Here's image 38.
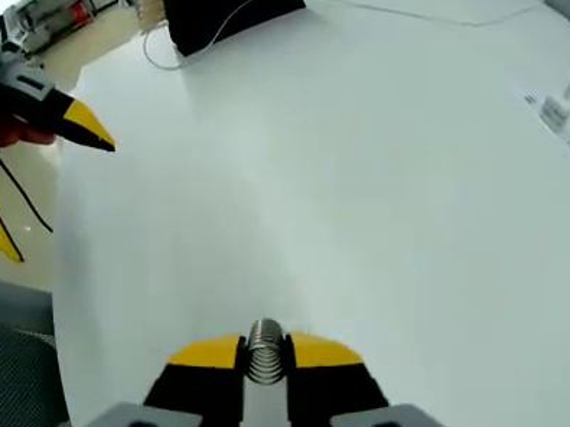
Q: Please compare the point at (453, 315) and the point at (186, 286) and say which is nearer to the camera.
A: The point at (453, 315)
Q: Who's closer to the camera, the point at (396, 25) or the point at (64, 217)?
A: The point at (64, 217)
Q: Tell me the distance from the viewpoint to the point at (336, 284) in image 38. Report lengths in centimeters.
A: 21.1 cm
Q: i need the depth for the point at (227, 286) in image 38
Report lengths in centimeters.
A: 22.0 cm
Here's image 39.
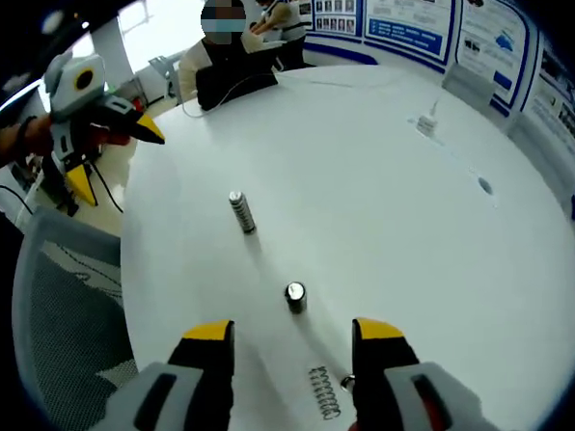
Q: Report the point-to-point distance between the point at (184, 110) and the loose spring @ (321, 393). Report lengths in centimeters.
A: 67.5 cm
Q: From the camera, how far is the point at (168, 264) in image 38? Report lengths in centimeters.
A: 23.3 cm
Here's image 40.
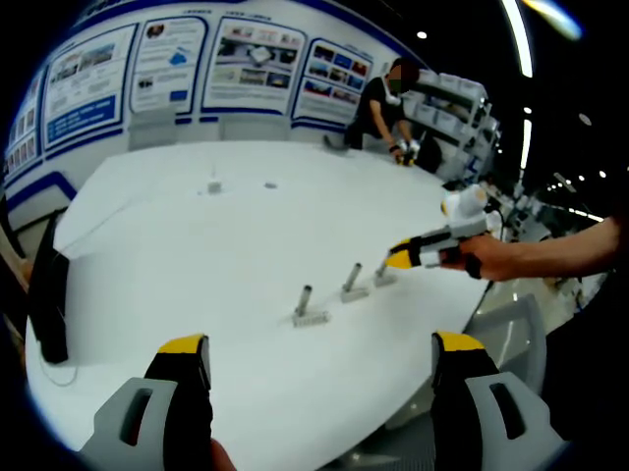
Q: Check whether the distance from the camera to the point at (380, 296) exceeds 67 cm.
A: No
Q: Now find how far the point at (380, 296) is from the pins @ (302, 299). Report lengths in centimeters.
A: 16.0 cm
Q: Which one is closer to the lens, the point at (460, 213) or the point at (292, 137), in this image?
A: The point at (460, 213)
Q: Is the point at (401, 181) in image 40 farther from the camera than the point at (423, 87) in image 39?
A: Yes
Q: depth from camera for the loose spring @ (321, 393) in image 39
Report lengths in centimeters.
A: 12.1 cm
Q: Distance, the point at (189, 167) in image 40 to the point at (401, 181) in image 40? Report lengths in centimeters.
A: 100.7 cm
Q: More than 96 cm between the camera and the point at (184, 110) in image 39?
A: No
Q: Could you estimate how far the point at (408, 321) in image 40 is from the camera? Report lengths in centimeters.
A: 32.1 cm
